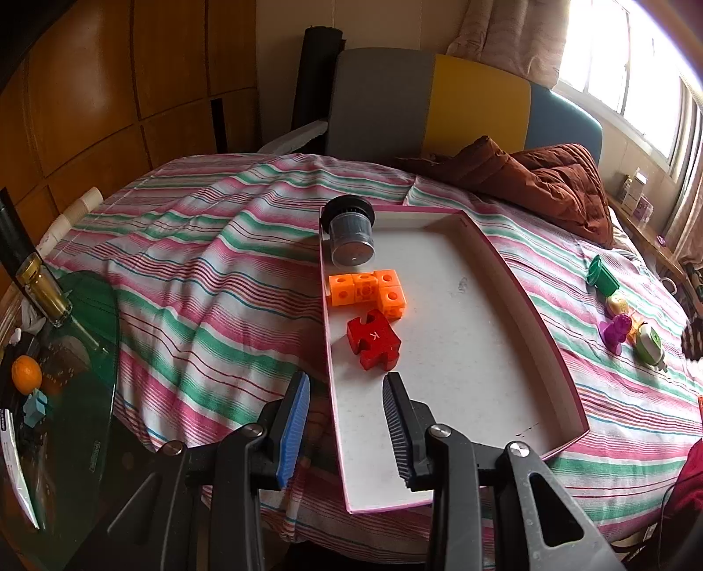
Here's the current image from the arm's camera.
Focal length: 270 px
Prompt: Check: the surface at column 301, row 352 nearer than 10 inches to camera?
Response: Yes.

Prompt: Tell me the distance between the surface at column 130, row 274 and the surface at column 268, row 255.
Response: 7.8 inches.

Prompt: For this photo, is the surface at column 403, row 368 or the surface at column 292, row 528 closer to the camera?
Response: The surface at column 292, row 528.

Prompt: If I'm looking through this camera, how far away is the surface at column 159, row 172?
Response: 21.2 inches.

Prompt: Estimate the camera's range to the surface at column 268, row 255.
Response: 11.6 inches.

